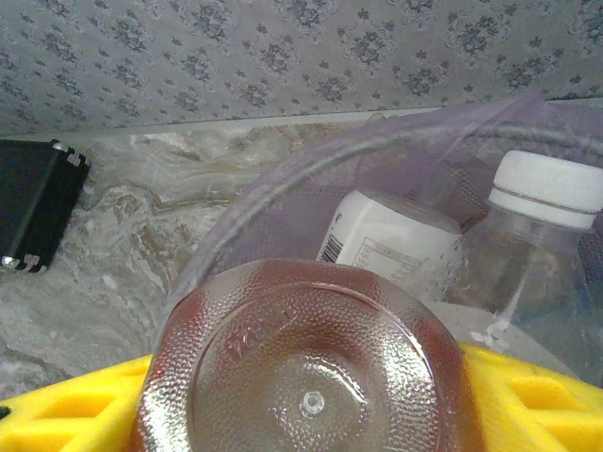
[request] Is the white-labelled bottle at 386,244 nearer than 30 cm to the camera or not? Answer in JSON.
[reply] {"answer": true}
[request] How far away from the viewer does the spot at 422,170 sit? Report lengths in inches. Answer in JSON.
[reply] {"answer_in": 7.1}
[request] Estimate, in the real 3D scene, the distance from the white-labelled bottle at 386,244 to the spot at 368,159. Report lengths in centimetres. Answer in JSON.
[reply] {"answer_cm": 4.6}
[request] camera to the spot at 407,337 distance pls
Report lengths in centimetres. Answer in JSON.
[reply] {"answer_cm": 7.6}
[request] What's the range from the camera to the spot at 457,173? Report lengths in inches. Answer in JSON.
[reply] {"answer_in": 7.0}
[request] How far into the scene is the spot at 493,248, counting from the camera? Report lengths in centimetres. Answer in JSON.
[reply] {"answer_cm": 13.1}
